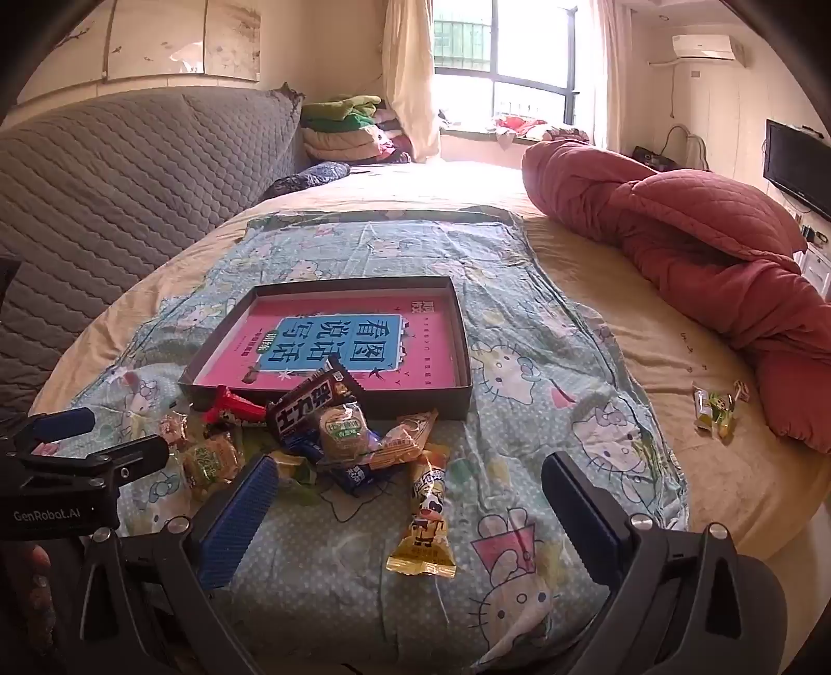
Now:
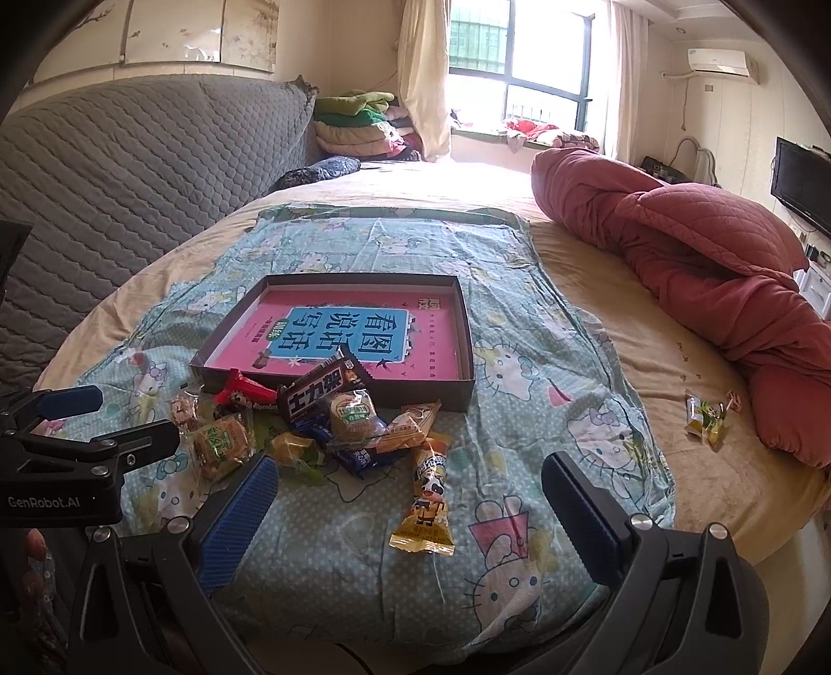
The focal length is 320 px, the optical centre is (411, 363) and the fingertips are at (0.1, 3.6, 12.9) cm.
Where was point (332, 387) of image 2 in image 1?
[321, 401]
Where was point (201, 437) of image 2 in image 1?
[190, 459]
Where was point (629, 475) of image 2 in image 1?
[639, 478]
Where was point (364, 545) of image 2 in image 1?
[361, 567]
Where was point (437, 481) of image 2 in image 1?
[435, 498]
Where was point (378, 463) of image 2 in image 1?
[373, 480]
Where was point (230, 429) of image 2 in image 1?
[219, 449]
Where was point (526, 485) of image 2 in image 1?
[532, 495]
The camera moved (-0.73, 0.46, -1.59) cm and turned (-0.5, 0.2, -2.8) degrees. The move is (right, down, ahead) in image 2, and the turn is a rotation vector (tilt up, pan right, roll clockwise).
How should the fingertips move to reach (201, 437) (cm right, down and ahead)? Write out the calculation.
In image 1: (190, 459)
Lens distortion: too large to triangulate
Estimated depth ≈ 22.4 cm
Right of the camera ≈ -17.9 cm
Down from the camera ≈ 6.3 cm
From the fingertips = (right, down, depth) - fingertips = (-17.9, 6.3, 22.4) - (0.1, 3.6, 12.9) = (-18.0, 2.7, 9.5) cm
Between the fingers? no
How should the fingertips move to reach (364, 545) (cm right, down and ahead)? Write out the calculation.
In image 1: (361, 567)
Lens distortion: too large to triangulate
Estimated depth ≈ 19.8 cm
Right of the camera ≈ -3.3 cm
Down from the camera ≈ 12.9 cm
From the fingertips = (right, down, depth) - fingertips = (-3.3, 12.9, 19.8) - (0.1, 3.6, 12.9) = (-3.4, 9.3, 6.9) cm
Between the fingers? no
